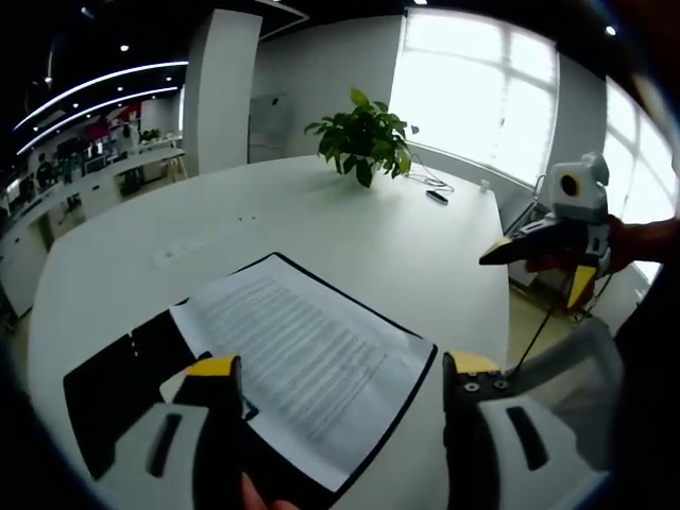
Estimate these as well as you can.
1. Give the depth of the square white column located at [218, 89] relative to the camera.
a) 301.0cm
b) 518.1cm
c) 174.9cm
c
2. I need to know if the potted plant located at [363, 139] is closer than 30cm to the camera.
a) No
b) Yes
a
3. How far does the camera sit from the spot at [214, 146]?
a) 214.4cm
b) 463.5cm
a
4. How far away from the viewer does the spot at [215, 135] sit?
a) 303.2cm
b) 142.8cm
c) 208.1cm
c
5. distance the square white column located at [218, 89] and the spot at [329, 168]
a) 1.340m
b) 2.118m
b
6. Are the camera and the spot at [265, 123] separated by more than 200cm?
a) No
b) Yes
b
